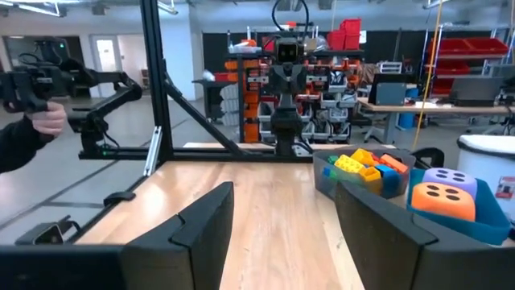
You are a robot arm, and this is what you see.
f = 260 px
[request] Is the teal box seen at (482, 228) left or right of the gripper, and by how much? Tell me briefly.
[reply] Just about 29.5 cm to the right.
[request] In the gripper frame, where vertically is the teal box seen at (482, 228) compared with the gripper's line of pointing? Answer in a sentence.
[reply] I'd say 17.3 cm down.
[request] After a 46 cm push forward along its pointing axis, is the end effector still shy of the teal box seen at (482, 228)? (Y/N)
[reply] N
